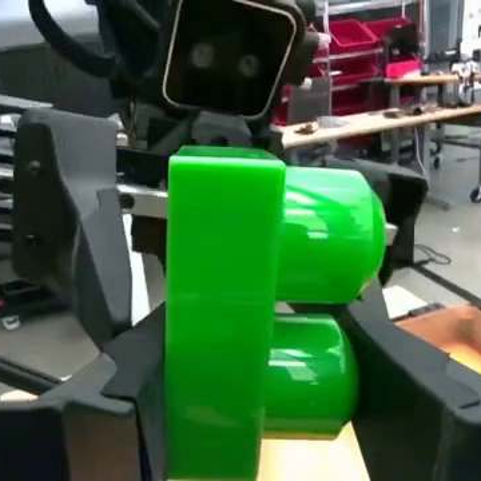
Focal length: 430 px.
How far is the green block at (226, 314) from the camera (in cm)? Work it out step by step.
Real size: about 1.9 cm
Opposite edges: (167, 312), (273, 316)
Size in the image = sqrt((273 - 167)^2 + (316 - 312)^2) = 106 px
Depth = focal length * real size / size in the image = 430 * 1.9 / 106 = 7.7 cm
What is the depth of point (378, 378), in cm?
8.0
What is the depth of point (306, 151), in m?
3.52
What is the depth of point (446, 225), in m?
3.15
